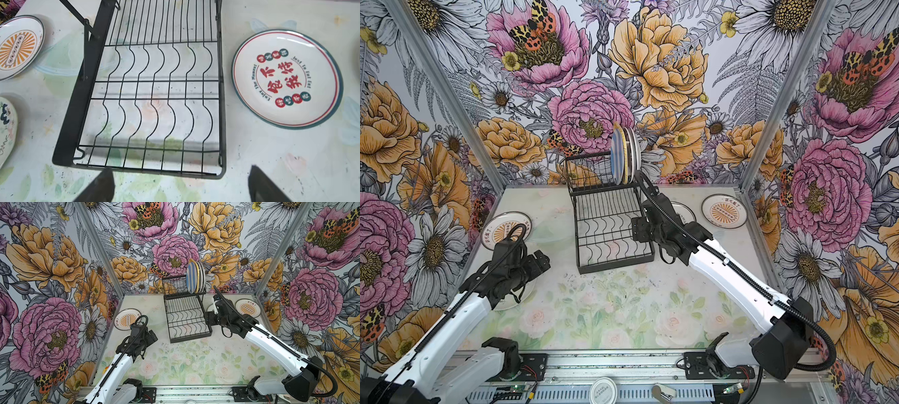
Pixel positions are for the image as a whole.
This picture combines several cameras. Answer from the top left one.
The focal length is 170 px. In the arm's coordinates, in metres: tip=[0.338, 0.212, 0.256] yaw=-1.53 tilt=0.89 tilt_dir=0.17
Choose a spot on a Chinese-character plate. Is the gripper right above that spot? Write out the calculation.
Chinese-character plate: at (286, 79)
Where the gripper would land: (200, 163)
Offset right in the picture ≈ 0.182 m
Offset up in the picture ≈ 0.142 m
Picture right, in the arm's axes = (cos(yaw), sin(yaw)) = (cos(-1.53), sin(-1.53)) = (0.041, -0.999)
Picture up, in the arm's axes = (-sin(yaw), cos(yaw)) = (0.999, 0.041)
Move = offset right · picture right + offset up · picture up = 0.182 · (0.041, -0.999) + 0.142 · (0.999, 0.041) = (0.149, -0.176) m
New position = tip + move = (0.338, 0.212) + (0.149, -0.176) = (0.487, 0.036) m
Distance to move = √(0.149² + (-0.176)²) = 0.231 m
Lined up (within 0.02 m)? 0.231 ≥ 0.02, so no
